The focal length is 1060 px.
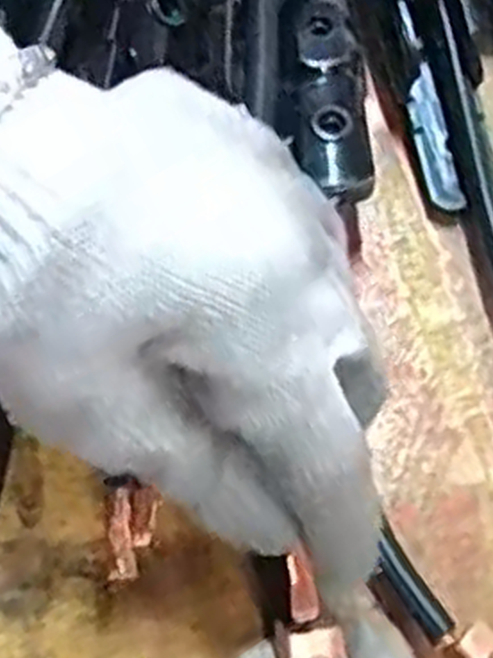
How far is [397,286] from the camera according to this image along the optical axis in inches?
13.44

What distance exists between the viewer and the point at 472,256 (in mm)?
345

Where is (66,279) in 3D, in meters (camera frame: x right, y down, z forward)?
(-0.034, -0.010, 0.204)

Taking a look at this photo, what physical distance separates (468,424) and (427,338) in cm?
3.0

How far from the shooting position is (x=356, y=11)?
0.343 m

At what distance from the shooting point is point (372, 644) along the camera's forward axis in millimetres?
255

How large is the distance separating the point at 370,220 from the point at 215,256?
149mm

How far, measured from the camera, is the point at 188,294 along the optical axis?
207mm

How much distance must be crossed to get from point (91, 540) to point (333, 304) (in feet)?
0.417

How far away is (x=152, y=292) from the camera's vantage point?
206 millimetres

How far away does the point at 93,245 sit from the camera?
20.3 cm

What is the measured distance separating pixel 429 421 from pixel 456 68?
0.384 feet

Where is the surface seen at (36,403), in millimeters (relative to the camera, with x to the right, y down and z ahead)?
(-42, 15, 218)

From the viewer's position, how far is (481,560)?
313 millimetres

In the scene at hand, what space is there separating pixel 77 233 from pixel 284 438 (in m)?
0.061

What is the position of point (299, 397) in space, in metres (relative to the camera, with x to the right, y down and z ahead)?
(0.011, 0.014, 0.219)

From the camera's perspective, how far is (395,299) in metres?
0.340
